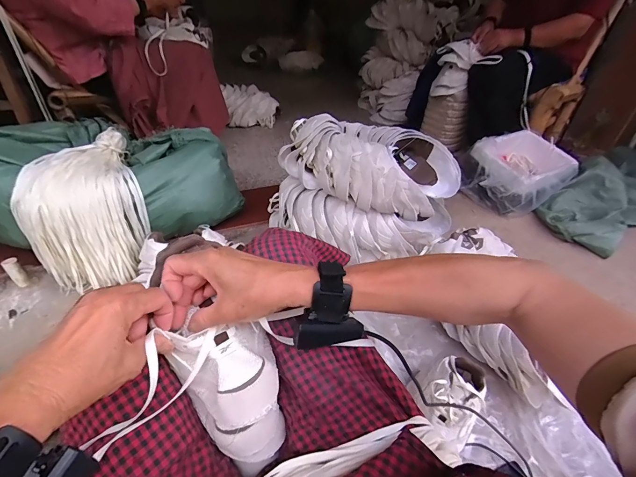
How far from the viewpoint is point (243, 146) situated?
1498 millimetres

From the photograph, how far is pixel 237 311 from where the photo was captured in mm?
312

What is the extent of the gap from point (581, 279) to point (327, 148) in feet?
3.090

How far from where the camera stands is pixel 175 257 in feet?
1.092

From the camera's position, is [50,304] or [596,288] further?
[596,288]

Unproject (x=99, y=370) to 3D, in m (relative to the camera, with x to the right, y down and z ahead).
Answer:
(-0.164, 0.099, 0.251)

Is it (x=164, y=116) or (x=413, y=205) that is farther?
(x=164, y=116)

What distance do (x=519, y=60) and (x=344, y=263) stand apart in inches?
45.83

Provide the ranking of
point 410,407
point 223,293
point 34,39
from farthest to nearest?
point 34,39 > point 410,407 > point 223,293

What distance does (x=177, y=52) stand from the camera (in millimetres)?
1141

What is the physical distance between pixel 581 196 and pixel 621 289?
0.399 m

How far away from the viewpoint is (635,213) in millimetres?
1295

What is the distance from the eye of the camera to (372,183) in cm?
78.1

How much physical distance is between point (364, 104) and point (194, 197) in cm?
136.2

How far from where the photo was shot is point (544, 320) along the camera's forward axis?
0.269m

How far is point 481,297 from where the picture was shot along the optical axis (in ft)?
0.944

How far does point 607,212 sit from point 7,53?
2102mm

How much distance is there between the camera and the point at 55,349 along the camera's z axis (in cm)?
24.3

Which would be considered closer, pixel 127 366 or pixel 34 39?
pixel 127 366

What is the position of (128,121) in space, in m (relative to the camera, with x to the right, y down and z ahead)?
(-0.661, -0.407, 1.166)

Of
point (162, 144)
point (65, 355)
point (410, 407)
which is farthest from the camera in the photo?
point (162, 144)

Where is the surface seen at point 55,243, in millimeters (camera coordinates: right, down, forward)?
(-605, 11, 771)

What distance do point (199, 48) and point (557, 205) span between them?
1.427 meters
